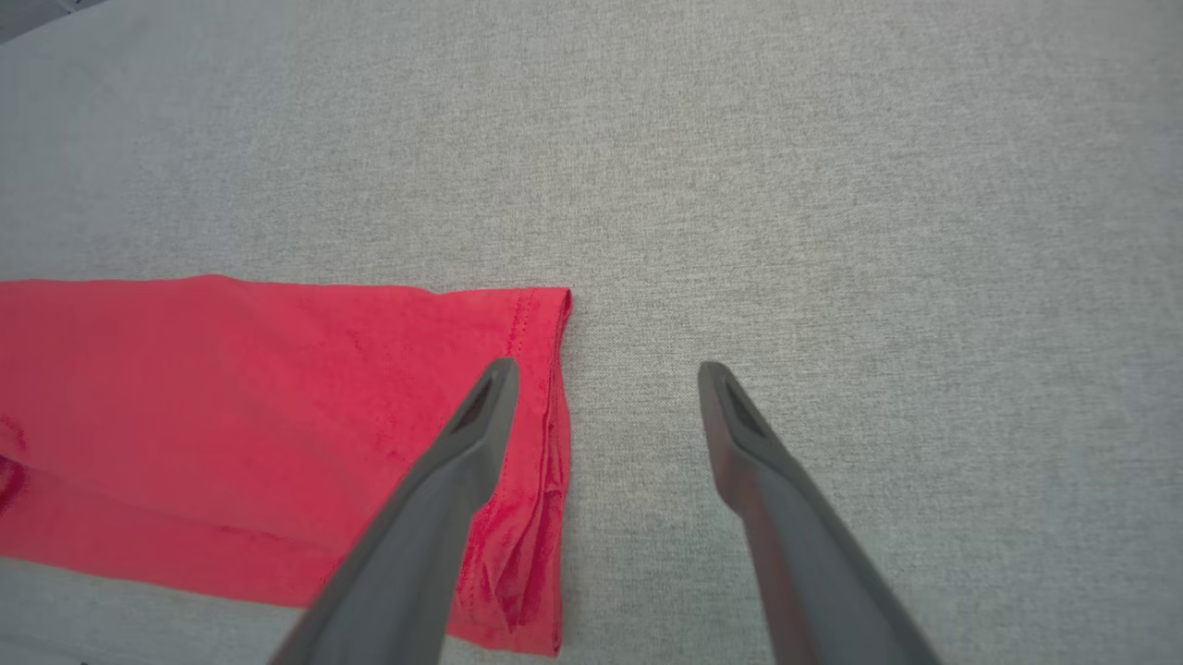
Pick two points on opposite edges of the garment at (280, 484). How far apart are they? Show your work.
Physical size ≈ 12.9 cm
Endpoints: (276, 603), (287, 284)
Apparent size = sqrt((287 - 276)^2 + (603 - 284)^2) = 319 px
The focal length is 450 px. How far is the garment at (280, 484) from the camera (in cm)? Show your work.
Distance = focal length * physical size / apparent size = 450 * 12.9 / 319 = 18.2 cm
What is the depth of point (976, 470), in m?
0.143
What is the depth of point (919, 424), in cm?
14.9
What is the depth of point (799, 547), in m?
0.064
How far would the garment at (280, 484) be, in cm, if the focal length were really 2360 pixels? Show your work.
Distance = focal length * physical size / apparent size = 2360 * 12.9 / 319 = 95.4 cm
